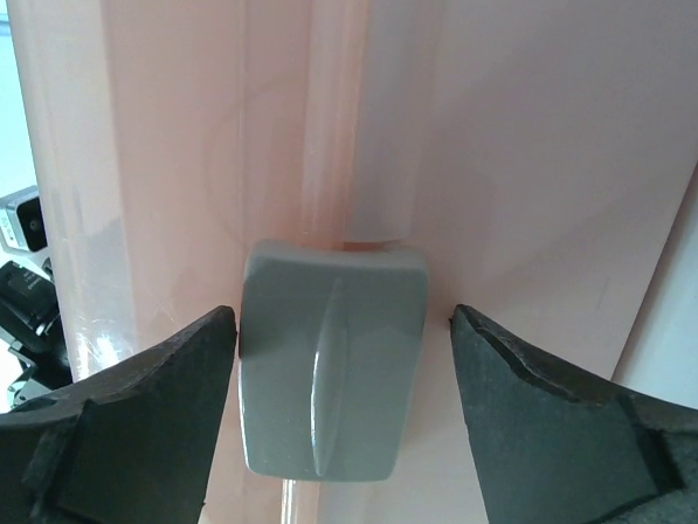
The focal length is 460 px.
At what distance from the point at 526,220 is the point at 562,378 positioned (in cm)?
6.6

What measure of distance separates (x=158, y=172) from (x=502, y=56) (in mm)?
108

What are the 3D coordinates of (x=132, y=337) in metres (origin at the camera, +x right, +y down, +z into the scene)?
(-0.082, 0.029, 0.171)

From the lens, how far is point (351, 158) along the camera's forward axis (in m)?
0.134

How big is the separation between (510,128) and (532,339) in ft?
0.239

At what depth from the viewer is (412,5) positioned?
0.388ft

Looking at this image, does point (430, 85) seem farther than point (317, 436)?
No

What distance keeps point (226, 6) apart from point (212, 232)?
67 millimetres

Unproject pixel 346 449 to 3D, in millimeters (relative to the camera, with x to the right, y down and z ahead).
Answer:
(-1, 63, 153)

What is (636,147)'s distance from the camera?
0.131 metres

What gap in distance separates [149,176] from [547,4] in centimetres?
12.6

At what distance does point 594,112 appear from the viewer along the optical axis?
12.7cm

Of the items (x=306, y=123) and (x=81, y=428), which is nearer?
(x=81, y=428)

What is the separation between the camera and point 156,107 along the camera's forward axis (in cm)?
13.6

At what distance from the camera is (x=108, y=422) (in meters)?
0.068

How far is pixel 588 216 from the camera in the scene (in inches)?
5.49

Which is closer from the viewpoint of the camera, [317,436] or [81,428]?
[81,428]

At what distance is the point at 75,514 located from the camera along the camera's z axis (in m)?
0.063

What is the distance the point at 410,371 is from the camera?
0.141 metres

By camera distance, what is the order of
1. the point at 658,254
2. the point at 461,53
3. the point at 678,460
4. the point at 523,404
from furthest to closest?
the point at 658,254 → the point at 461,53 → the point at 523,404 → the point at 678,460

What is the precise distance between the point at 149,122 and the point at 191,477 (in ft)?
0.335

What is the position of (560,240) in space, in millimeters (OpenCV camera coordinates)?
(67, -7, 143)

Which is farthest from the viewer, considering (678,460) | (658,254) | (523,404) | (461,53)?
(658,254)
